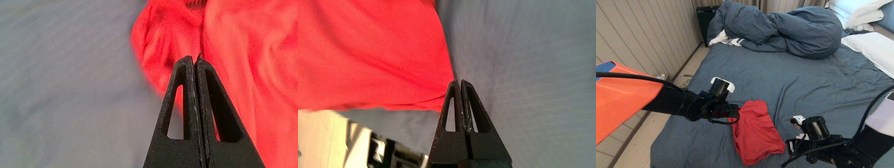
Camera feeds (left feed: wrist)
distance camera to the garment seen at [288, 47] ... 20.2 centimeters
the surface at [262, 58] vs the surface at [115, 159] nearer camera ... The surface at [262, 58]
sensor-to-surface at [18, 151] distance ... 21.3 centimeters
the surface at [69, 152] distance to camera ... 21.9 centimeters
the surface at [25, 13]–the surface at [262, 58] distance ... 19.1 centimeters
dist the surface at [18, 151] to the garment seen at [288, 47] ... 24.3 centimeters
